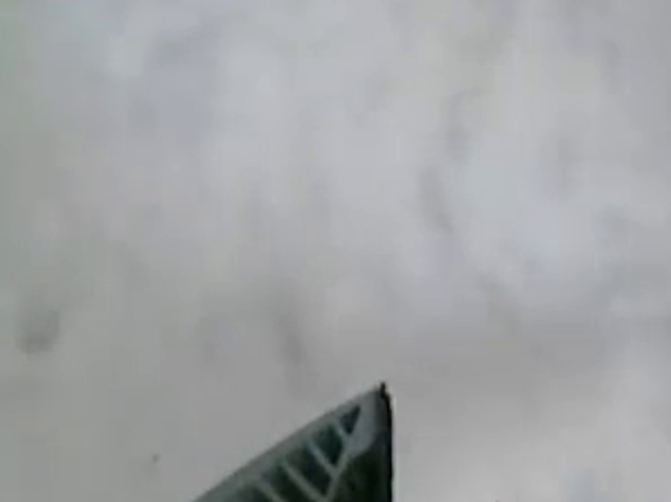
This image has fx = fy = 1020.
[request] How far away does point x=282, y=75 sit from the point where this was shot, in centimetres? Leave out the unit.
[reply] 14.4
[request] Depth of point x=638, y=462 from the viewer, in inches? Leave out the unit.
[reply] 5.3
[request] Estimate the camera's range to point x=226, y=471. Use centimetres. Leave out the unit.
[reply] 14.7
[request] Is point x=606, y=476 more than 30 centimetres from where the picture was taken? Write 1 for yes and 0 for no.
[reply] 0
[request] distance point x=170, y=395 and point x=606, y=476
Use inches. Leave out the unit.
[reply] 2.4
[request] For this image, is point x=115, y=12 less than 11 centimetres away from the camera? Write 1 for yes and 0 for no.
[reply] 0
